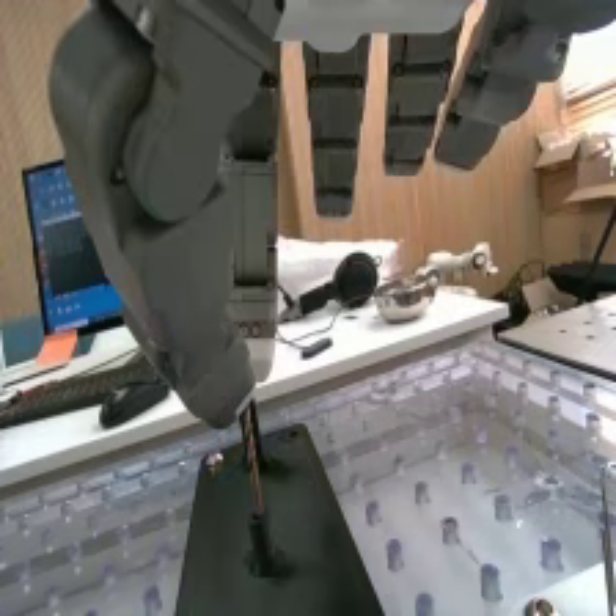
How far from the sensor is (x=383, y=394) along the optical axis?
0.277 meters

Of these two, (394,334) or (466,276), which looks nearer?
(394,334)

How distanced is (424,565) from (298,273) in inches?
34.13

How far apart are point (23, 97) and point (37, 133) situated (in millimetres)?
173

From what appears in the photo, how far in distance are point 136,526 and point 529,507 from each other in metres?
0.191

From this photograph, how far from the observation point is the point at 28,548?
0.675 feet

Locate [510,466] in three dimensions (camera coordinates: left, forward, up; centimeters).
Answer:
(-9.3, 17.5, -5.6)

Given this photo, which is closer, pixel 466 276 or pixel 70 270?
pixel 70 270

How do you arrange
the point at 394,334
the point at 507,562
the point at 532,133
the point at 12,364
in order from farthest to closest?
1. the point at 532,133
2. the point at 12,364
3. the point at 394,334
4. the point at 507,562

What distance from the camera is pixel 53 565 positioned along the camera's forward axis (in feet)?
0.619

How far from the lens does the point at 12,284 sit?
235.6 cm

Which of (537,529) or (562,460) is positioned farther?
(562,460)

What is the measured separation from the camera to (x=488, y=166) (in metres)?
2.771

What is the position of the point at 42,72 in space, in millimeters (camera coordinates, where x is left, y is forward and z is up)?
(1703, 2363, 1114)

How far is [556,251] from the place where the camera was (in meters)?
2.823

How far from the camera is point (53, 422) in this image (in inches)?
25.73

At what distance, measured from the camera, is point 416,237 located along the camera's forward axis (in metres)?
2.656

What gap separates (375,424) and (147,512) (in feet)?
0.458

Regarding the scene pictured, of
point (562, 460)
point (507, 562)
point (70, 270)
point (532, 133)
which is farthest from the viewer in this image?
point (532, 133)

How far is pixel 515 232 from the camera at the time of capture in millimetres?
2871

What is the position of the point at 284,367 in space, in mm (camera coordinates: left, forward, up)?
(46, 634, -77)

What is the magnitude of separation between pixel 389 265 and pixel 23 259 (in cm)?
243.6

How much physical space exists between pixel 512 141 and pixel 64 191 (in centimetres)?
292.9
